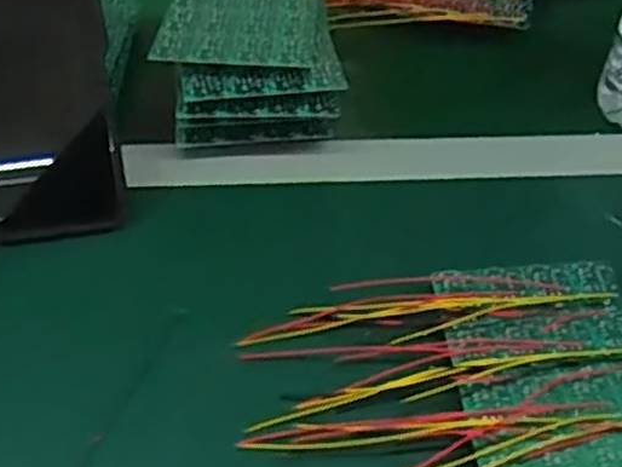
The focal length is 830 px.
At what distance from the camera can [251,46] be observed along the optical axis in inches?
20.87

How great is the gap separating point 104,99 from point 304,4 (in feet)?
0.549

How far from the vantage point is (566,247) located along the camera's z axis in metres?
0.531

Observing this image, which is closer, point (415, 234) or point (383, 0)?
point (415, 234)

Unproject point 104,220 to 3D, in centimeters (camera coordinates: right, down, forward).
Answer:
(-12.3, -0.8, 49.7)

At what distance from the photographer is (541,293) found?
0.464 metres

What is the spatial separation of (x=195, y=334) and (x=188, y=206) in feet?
0.289

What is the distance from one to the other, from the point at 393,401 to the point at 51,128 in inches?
9.71

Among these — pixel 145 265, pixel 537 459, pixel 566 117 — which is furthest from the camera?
pixel 566 117

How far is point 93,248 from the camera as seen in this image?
1.618 feet

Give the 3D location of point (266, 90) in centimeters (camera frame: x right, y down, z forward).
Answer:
(-2.8, -9.0, 51.8)

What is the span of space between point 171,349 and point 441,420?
0.146 meters

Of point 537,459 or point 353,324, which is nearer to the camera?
point 537,459

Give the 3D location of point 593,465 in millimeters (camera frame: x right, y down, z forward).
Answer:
(131, 106, 399)

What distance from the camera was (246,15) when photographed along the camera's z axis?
0.560 metres

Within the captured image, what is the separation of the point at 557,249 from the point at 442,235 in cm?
7.3

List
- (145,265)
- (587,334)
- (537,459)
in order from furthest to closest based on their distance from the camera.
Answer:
(145,265)
(587,334)
(537,459)

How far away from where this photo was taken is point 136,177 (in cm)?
51.6

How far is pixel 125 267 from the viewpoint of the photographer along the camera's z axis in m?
0.489

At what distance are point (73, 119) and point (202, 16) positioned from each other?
12.9 cm

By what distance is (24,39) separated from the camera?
46.5cm

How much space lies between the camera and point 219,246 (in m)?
0.513

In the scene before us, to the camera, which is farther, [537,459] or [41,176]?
[41,176]
